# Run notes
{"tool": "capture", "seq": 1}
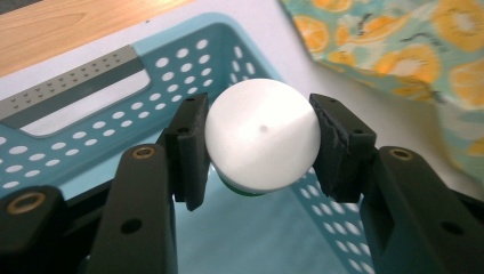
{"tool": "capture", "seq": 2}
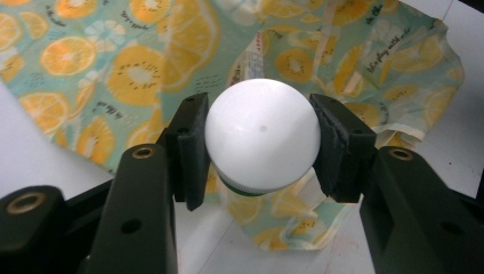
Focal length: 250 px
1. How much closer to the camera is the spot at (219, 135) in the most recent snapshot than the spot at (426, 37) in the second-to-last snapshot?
10.3cm
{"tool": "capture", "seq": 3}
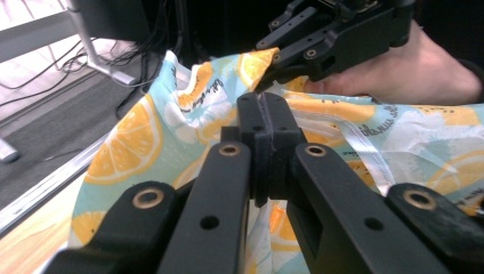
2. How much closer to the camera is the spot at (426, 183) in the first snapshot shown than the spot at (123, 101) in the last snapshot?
146.1cm
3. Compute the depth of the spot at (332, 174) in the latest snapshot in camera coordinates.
around 7.1cm
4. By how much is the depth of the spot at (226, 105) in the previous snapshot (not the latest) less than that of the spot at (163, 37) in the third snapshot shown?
169.7cm
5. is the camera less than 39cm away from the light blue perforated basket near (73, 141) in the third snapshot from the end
yes
